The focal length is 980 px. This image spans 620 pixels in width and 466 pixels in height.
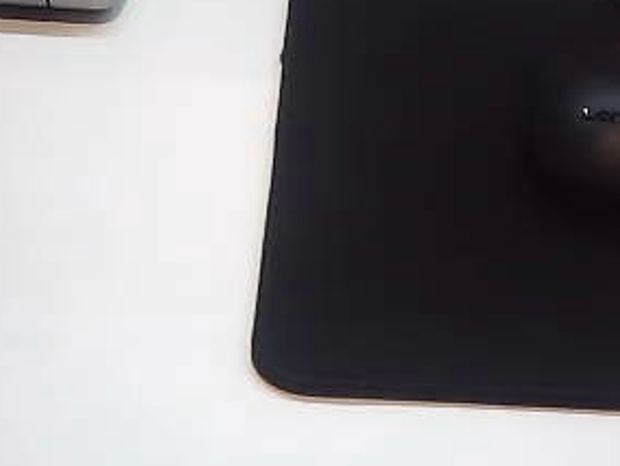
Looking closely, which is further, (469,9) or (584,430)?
(469,9)

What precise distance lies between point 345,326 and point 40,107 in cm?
15.6

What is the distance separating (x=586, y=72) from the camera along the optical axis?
33.3cm

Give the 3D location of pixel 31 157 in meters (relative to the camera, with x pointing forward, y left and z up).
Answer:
(0.342, 0.096, 0.026)

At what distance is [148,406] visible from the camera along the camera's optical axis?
261mm

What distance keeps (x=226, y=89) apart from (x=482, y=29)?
11.8 centimetres

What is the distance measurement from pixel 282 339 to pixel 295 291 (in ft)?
0.06

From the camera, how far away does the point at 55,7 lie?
0.42 metres

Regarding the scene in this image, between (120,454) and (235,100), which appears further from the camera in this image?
(235,100)

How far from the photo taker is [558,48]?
40.7cm

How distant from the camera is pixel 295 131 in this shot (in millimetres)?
354

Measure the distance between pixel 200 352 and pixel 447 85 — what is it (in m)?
0.16

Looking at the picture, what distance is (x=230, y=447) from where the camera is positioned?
25.2cm

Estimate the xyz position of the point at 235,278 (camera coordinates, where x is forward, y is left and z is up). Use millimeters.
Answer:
(299, 23, -14)

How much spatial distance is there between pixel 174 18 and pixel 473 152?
0.15 metres

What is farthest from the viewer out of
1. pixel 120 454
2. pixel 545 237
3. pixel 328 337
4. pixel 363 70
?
pixel 363 70

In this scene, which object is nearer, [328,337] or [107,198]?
[328,337]

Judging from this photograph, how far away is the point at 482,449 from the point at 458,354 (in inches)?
1.18

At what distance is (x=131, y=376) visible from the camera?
269 mm

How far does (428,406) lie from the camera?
0.865 feet

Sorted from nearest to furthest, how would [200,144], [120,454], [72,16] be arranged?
[120,454] < [200,144] < [72,16]

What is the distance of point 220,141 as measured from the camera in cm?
35.3

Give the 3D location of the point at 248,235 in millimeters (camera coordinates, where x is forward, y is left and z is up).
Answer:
(314, 20, -1)
